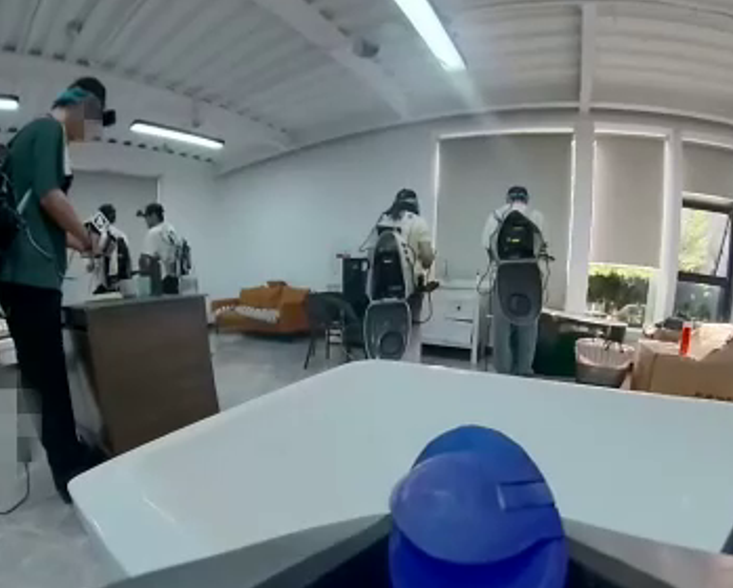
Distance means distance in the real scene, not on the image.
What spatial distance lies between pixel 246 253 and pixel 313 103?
269.4 cm

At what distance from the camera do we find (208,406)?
133.7 centimetres

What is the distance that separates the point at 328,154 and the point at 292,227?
3.851 feet

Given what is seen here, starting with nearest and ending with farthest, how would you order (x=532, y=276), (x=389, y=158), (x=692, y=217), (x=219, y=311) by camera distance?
1. (x=532, y=276)
2. (x=692, y=217)
3. (x=389, y=158)
4. (x=219, y=311)

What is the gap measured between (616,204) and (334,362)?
337.3cm

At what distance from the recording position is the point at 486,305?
304.6cm

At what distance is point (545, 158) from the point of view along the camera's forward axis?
10.125ft

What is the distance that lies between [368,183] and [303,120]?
4.192 ft

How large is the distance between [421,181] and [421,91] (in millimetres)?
1038

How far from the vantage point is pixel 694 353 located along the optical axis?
1263 millimetres

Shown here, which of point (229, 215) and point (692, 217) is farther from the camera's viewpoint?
point (229, 215)

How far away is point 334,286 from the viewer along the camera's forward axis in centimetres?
440.7

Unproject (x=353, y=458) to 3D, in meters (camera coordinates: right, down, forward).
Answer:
(-0.028, 0.245, 0.443)

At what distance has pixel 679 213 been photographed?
87.91 inches

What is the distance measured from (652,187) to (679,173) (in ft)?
1.094

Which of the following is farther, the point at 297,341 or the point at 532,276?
the point at 297,341

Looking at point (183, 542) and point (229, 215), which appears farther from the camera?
point (229, 215)

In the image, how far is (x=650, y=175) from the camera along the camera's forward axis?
2.454 m

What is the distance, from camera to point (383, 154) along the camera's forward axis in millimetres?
4099

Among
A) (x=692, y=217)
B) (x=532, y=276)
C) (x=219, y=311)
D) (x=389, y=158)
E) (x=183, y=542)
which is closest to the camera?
(x=183, y=542)

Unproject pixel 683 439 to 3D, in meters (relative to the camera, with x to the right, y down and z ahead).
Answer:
(0.549, 0.241, 0.334)

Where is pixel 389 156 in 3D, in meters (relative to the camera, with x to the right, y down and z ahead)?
(0.239, -1.766, 4.054)

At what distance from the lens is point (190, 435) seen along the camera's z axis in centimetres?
49.9
